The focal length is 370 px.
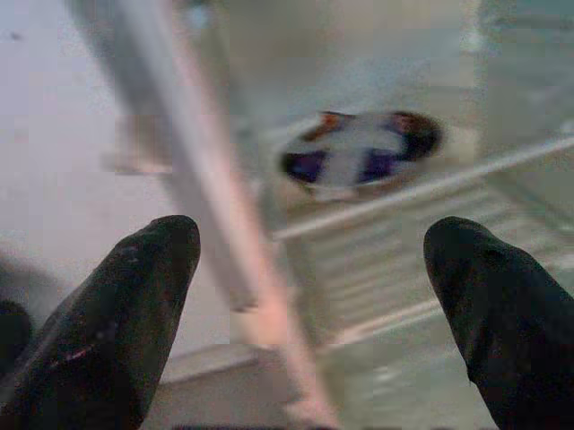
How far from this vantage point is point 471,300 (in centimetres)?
7.8

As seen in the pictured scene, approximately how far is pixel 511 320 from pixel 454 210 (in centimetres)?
52.5

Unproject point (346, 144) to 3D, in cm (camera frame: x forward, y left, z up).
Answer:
(39.2, -6.0, 7.5)

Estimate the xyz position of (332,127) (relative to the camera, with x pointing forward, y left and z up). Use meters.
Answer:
(0.425, -0.049, 0.101)

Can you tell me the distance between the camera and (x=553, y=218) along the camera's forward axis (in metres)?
0.475

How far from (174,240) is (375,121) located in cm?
37.3

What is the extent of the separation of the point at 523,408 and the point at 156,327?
7.0 cm

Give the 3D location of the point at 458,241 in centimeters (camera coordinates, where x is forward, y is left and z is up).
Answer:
(8.7, -4.0, -0.6)

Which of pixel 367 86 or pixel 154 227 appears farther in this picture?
pixel 367 86

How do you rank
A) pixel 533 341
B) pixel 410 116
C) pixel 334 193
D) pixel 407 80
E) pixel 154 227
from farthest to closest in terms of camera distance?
1. pixel 407 80
2. pixel 410 116
3. pixel 334 193
4. pixel 154 227
5. pixel 533 341

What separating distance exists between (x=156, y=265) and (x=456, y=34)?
55.8cm

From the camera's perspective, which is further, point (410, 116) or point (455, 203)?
point (455, 203)

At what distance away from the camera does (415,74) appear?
51.9 centimetres

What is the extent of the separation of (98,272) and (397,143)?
0.356 m

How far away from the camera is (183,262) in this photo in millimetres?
91

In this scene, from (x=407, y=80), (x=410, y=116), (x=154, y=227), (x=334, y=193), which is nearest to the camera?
(x=154, y=227)

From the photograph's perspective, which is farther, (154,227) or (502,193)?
(502,193)

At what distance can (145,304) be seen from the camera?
68mm

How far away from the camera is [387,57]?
1.661ft

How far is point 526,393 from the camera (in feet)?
0.206

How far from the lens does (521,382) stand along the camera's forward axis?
0.064 m

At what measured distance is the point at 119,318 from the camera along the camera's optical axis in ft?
0.200

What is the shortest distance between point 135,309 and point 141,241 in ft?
0.061
